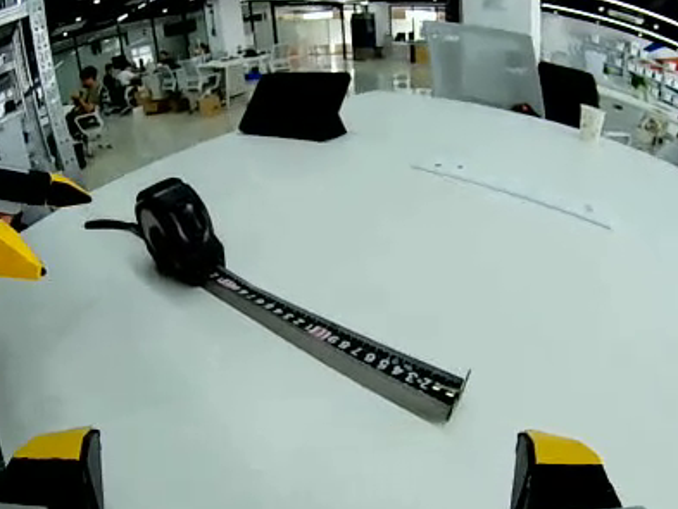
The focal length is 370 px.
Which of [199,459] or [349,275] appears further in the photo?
[349,275]

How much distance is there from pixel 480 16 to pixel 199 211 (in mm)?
4065

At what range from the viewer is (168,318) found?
25.9 cm

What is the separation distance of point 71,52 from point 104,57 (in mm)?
614

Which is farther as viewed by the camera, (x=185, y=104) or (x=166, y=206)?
(x=185, y=104)

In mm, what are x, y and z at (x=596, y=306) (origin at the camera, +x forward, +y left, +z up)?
(248, -215, -42)

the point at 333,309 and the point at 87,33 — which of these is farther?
the point at 87,33

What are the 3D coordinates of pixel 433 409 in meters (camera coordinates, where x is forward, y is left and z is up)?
(0.191, -0.056, -0.088)

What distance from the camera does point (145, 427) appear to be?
0.180 metres

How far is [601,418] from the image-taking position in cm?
16.9

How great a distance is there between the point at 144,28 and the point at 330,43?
10.040ft

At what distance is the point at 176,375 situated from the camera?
214mm

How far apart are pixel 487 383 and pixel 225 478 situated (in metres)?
0.160

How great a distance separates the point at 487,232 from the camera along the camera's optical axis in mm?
338

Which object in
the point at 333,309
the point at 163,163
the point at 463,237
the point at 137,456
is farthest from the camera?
the point at 163,163

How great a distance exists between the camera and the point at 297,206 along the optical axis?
39.5cm

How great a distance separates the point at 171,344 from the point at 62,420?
10.1 cm

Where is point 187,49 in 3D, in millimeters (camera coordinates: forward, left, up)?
(4854, 2378, 3337)

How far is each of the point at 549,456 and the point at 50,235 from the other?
567 millimetres

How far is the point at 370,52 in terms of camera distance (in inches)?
187.34

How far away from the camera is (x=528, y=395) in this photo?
19.2cm

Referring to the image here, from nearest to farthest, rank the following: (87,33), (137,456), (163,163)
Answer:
(137,456) → (163,163) → (87,33)

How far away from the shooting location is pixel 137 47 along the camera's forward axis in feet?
14.761
